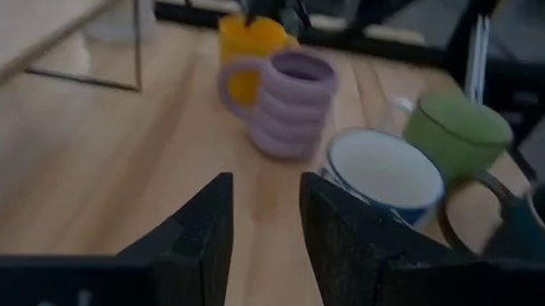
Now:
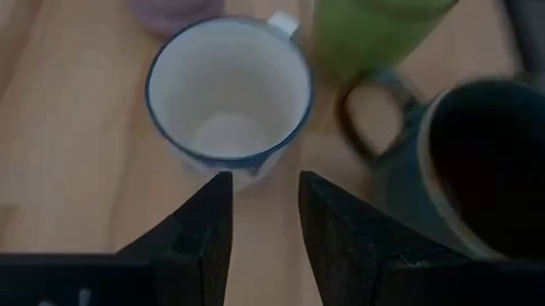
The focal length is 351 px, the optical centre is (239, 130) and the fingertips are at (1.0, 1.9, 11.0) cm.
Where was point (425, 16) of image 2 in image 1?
[495, 144]
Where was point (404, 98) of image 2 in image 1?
[501, 193]
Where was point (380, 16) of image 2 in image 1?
[463, 142]
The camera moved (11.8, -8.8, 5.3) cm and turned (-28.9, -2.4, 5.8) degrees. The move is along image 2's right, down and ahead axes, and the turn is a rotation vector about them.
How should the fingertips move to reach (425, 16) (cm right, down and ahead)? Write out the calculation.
Same point in image 1: (495, 144)
Lens distortion: small
Without the rotation = (495, 144) rotated by (28.9, 2.4, -5.8) degrees = (548, -83)
Shift in x = 548 - 425 = 123 px
Pixels from centre = 548 - 239 = 309 px
Depth = (focal length * move right - pixels from centre * move ahead) / shift = (351 * 11.8 - 309 * 5.3) / 123 = (4141.8 - 1637.7) / 123 = 2504.1 / 123 = 20.4 cm
Right of the camera = (x - centre x) * depth / focal length = (425 - 239) * 20.4 / 351 = 10.8 cm
Down from the camera = (y - centre y) * depth / focal length = (16 - 130) * 20.4 / 351 = -6.6 cm
Offset = (right, down, depth) - fingertips = (10.8, -6.6, 20.4) - (1.0, 1.9, 11.0) = (9.8, -8.5, 9.4) cm
Would the fingertips close on that exact spot? no
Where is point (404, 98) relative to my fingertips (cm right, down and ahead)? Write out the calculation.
Same point in image 1: (501, 193)
Lens distortion: small
Without the rotation = (501, 193) rotated by (28.9, 2.4, -5.8) degrees = (538, -21)
Shift in x = 538 - 404 = 134 px
Pixels from centre = 538 - 239 = 299 px
Depth = (focal length * move right - pixels from centre * move ahead) / shift = (351 * 11.8 - 299 * 5.3) / 134 = (4141.8 - 1584.7) / 134 = 2557.1 / 134 = 19.1 cm
Right of the camera = (x - centre x) * depth / focal length = (404 - 239) * 19.1 / 351 = 9.0 cm
Down from the camera = (y - centre y) * depth / focal length = (98 - 130) * 19.1 / 351 = -1.7 cm
Offset = (right, down, depth) - fingertips = (9.0, -1.7, 19.1) - (1.0, 1.9, 11.0) = (8.0, -3.6, 8.1) cm
Would the fingertips close on that exact spot? no
